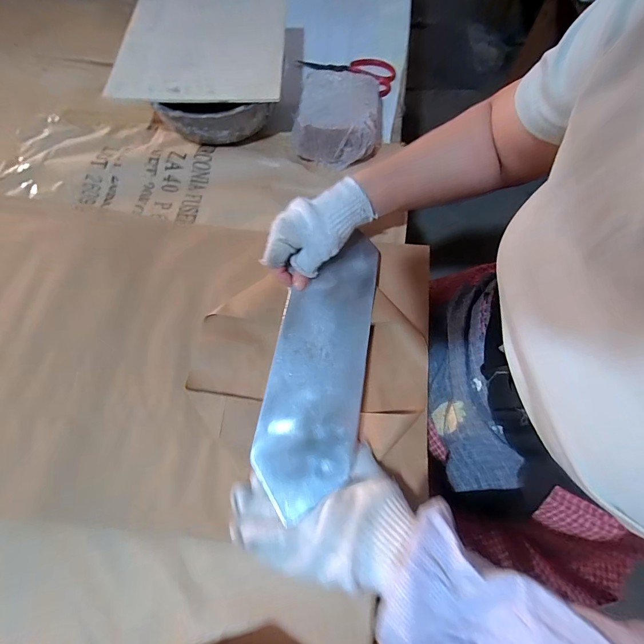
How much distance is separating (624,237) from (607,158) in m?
0.05

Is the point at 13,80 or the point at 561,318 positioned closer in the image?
the point at 561,318

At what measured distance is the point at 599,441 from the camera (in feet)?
0.61

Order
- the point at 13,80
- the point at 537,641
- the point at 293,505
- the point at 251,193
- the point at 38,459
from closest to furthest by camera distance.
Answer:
the point at 537,641 → the point at 293,505 → the point at 38,459 → the point at 251,193 → the point at 13,80

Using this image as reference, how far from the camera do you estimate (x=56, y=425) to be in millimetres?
342

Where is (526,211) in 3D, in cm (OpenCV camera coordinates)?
(15.1, -8.1, 24.6)

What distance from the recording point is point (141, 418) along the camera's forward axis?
35.1 cm

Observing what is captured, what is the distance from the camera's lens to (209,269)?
426 millimetres

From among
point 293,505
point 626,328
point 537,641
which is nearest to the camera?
point 626,328

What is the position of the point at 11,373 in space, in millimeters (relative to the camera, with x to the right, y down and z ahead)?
(-330, 55, 354)

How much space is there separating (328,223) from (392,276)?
0.12m

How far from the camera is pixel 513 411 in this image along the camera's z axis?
290 millimetres

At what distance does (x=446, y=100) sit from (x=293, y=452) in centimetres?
200.3

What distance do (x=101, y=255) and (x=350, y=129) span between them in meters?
0.37

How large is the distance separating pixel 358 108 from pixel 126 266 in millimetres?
382

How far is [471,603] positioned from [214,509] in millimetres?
230

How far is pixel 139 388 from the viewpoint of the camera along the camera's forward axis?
0.36 metres

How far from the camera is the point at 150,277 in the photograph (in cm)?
41.2

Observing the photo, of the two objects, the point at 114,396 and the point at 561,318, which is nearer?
the point at 561,318

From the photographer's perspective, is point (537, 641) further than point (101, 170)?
No

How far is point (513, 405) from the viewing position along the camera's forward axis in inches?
11.35

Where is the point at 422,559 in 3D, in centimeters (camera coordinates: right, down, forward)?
(7.2, 17.1, 24.0)

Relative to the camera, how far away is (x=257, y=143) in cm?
52.6
